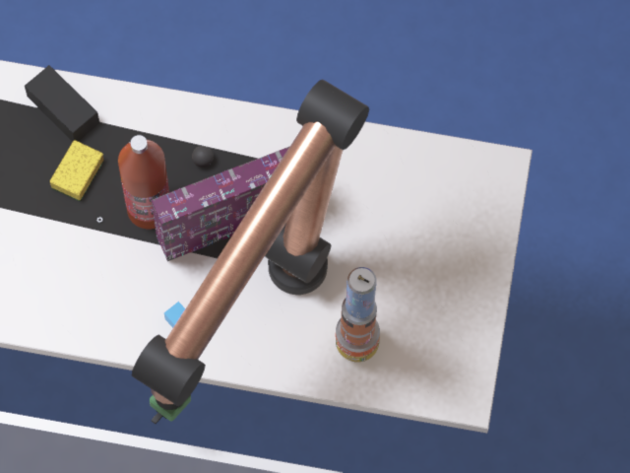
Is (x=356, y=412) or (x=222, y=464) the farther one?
(x=356, y=412)

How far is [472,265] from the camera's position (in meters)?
4.192

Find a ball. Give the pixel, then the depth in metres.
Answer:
[202,156], 4.232 metres

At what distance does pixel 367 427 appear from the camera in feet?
16.323

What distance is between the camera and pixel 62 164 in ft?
13.876

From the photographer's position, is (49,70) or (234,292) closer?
(234,292)

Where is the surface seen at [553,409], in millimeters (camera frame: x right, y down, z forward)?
(561, 406, 4996)

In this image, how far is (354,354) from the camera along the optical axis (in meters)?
4.064

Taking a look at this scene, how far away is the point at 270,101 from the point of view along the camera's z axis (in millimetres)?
5295

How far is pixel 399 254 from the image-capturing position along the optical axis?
13.779 feet

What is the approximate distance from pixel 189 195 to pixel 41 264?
36.0 centimetres

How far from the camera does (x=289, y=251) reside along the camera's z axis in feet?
13.314

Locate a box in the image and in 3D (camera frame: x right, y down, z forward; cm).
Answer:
(210, 206), at (-19.9, -5.7, 403.2)

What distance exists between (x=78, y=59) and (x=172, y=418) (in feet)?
5.639

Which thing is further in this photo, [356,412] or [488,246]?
[356,412]

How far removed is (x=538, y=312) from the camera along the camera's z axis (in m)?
5.088

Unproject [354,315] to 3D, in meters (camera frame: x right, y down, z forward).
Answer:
(0.074, 0.147, 3.931)

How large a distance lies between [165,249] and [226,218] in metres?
0.135

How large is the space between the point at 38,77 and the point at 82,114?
12.3 centimetres
